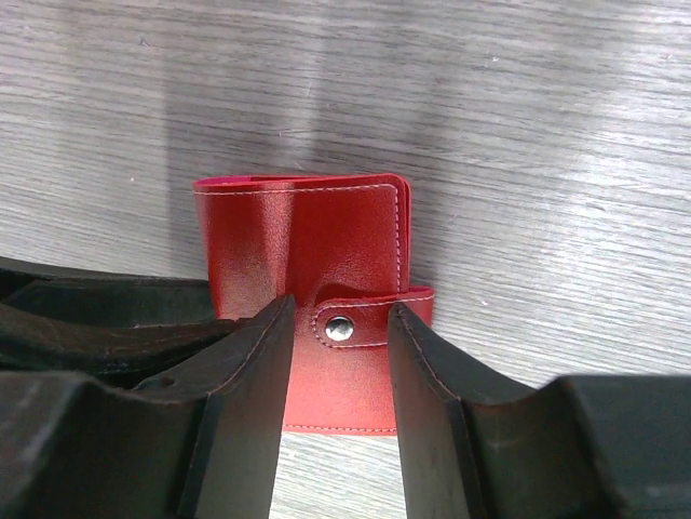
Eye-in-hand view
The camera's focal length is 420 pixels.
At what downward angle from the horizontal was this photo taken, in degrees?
65°
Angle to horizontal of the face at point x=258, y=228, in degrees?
3°
